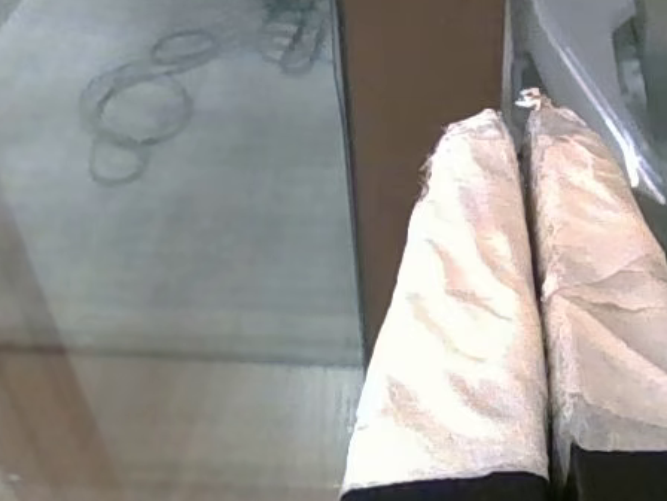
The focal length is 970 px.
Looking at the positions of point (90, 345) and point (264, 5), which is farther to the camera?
point (90, 345)

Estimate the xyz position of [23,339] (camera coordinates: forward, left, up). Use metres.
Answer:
(0.771, 0.235, -0.066)

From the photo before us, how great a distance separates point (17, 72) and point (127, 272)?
0.175 metres

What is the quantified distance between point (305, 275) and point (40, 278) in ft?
0.628

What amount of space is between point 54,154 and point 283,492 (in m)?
0.425

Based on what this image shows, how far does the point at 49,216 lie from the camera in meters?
0.666

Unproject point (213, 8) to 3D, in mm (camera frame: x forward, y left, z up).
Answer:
(526, 64, 132)

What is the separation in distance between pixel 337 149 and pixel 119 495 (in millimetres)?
497

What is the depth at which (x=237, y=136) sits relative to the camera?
59.5 cm

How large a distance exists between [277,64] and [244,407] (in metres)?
0.357

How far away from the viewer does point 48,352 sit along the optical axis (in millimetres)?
780

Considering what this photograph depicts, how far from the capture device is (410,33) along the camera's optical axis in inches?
19.34

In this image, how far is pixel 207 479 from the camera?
906 mm

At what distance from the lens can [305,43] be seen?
0.535 meters

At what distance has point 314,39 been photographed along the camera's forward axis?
532mm

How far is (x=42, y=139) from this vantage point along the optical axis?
2.018 ft

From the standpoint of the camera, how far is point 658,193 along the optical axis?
60.8 centimetres

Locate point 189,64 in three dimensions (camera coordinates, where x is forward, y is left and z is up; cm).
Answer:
(55.8, 8.1, 10.7)

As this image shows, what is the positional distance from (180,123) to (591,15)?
0.251 metres
